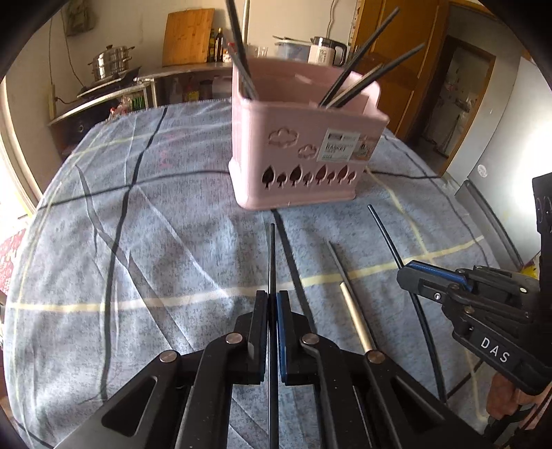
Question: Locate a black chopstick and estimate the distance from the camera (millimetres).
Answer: (272, 255), 173 mm

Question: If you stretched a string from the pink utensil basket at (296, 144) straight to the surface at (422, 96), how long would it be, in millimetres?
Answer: 1901

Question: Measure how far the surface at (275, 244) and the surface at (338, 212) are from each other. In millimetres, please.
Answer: 87

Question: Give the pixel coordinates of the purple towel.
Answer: Can't see any purple towel

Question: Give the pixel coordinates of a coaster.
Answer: Not visible

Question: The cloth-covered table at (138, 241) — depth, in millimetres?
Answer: 168

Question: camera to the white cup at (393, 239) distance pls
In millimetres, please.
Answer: Not visible

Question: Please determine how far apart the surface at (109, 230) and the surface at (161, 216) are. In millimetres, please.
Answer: 63

